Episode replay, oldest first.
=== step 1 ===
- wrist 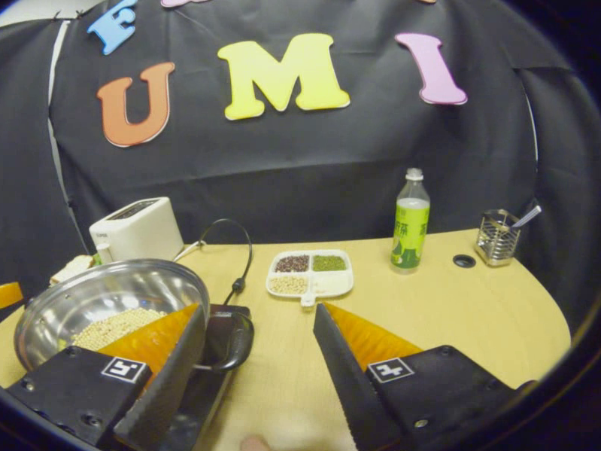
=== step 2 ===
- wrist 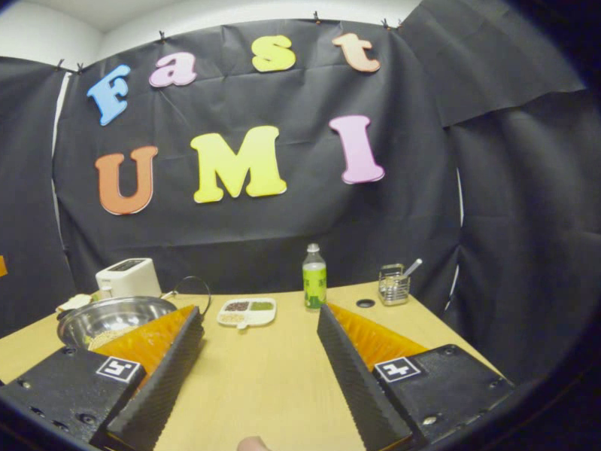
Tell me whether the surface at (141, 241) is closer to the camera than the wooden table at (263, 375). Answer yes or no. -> no
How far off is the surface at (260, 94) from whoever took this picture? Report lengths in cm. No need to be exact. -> 86
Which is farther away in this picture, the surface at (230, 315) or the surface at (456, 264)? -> surface at (456, 264)
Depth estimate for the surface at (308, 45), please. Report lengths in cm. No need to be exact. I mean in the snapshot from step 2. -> 84
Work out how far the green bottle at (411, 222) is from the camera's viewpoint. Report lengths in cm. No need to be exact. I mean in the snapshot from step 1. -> 40
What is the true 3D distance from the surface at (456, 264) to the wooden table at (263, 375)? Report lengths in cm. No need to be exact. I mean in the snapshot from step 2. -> 93
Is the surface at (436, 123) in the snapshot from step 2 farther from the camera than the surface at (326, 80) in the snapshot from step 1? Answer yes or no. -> yes
